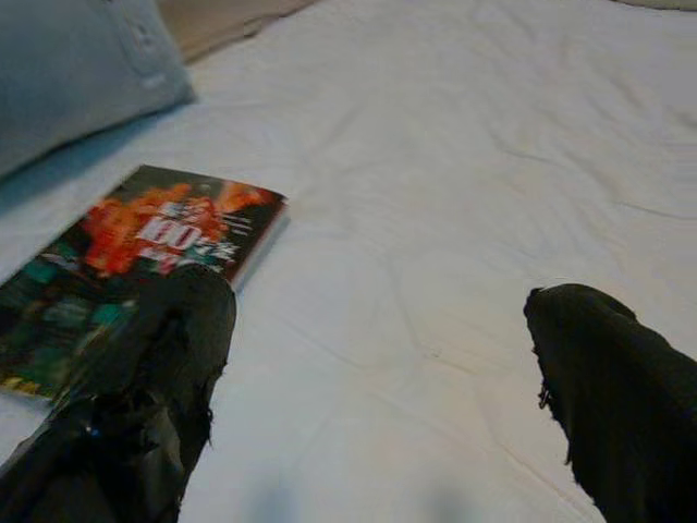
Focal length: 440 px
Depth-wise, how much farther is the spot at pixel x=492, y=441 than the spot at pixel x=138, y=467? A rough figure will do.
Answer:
The spot at pixel x=492, y=441 is farther by 190 millimetres.
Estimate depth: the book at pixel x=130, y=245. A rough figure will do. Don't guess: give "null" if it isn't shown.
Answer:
Maybe 326 millimetres.
